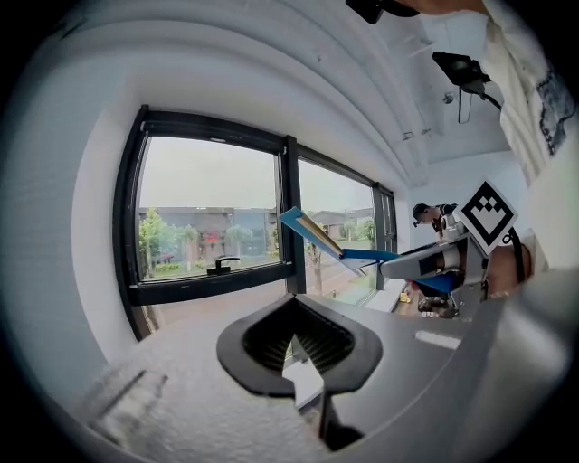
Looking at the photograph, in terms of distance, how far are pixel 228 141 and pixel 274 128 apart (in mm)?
313

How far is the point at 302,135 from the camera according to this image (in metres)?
0.84

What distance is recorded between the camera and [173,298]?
482 millimetres

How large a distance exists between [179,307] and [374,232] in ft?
7.64

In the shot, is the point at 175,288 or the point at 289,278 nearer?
the point at 175,288

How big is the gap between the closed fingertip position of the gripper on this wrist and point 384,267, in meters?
0.15

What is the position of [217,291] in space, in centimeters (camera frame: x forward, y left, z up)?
(61.2, 38.0, -32.1)

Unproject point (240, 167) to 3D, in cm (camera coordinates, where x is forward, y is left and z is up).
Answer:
(76.0, 31.5, 37.2)

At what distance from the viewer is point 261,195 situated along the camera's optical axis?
841 millimetres

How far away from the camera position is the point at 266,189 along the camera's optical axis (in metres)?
0.86

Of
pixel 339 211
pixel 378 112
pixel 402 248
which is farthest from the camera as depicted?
pixel 402 248

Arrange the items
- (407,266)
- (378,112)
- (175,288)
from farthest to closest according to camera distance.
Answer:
(378,112)
(175,288)
(407,266)

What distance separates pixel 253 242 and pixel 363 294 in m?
1.77

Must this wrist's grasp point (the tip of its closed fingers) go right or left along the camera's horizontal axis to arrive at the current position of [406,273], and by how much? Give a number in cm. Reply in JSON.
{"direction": "right", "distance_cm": 14.7}

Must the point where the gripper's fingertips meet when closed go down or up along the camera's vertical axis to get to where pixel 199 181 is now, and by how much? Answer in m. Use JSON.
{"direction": "up", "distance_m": 0.309}

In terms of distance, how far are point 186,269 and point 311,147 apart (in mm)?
1192

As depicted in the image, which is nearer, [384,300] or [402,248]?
[384,300]

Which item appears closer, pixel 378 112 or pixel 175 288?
pixel 175 288

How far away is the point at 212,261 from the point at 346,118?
48.39 inches

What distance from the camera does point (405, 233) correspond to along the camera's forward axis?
223.2cm

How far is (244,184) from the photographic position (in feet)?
2.56

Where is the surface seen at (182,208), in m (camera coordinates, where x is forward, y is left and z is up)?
(0.585, 0.560, 0.105)

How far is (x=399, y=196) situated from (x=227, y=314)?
322.4 centimetres

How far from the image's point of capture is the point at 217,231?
691 millimetres

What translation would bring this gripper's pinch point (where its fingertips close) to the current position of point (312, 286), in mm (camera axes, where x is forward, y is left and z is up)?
(969, -162, -424)

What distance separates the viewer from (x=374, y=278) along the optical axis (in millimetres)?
1893

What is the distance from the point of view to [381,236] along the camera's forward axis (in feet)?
6.17
